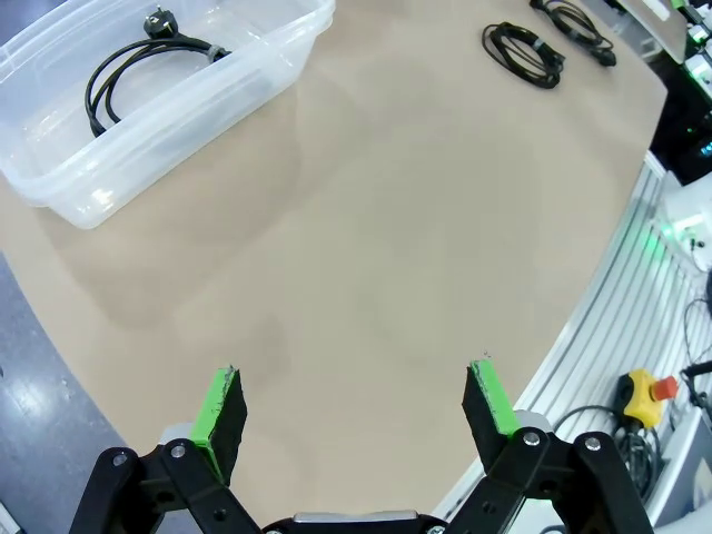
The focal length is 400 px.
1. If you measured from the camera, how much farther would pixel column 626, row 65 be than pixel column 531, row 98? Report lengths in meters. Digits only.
0.156
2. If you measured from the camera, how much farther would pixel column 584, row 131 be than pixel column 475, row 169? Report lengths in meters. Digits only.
0.086
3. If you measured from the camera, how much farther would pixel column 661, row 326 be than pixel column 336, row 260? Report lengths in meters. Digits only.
0.276
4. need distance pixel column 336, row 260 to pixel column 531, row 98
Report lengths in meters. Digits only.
0.395
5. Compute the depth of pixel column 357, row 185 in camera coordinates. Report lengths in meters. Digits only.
0.393
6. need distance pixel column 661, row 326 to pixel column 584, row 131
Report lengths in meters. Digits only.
0.433
